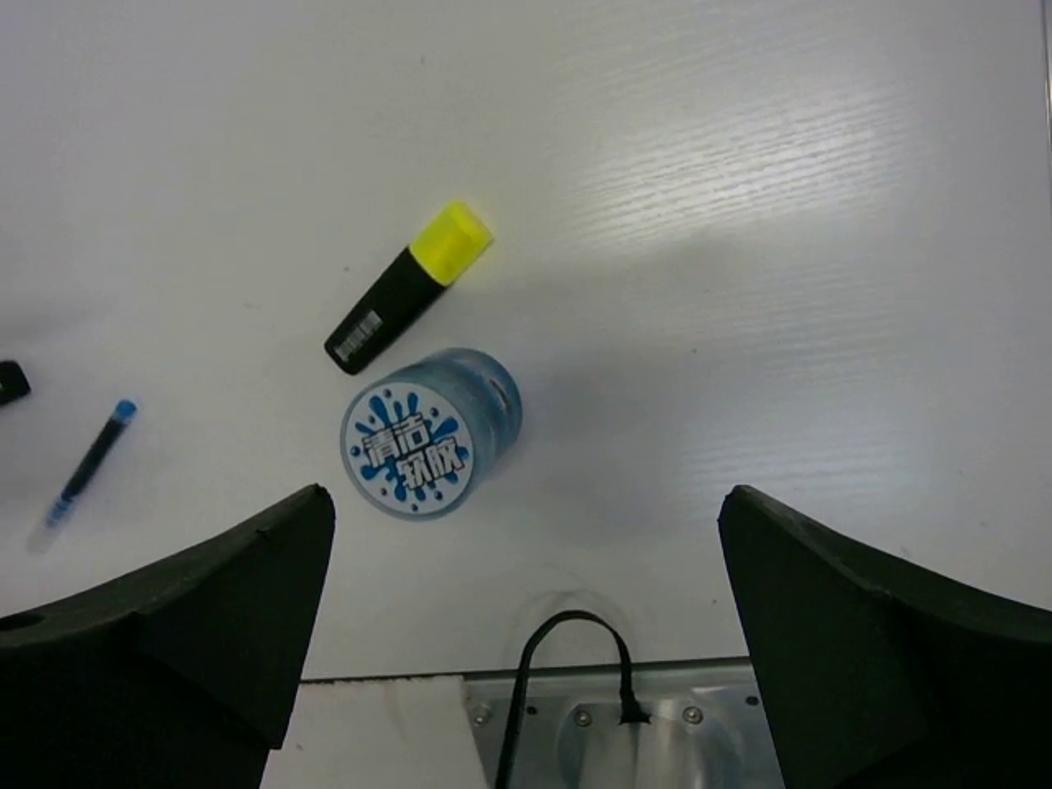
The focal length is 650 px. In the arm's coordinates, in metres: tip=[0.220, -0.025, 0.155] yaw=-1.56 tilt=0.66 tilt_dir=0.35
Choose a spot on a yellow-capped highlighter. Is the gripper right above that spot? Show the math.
Yellow-capped highlighter: pixel (454, 239)
Where the gripper would land: (619, 363)
Error right in the picture ≈ -0.075 m
Error up in the picture ≈ 0.059 m
Picture right, in the arm's axes = (cos(yaw), sin(yaw)) = (cos(-1.56), sin(-1.56)) = (0.011, -1.000)
Picture up, in the arm's axes = (-sin(yaw), cos(yaw)) = (1.000, 0.011)
Move = error right · picture right + error up · picture up = -0.075 · (0.011, -1.000) + 0.059 · (1.000, 0.011) = (0.058, 0.076) m
Goal = tip + move = (0.220, -0.025) + (0.058, 0.076) = (0.278, 0.051) m
Length of the move = √(0.058² + 0.076²) = 0.096 m
Lined up (within 0.02 m)? 0.096 ≥ 0.02, so no
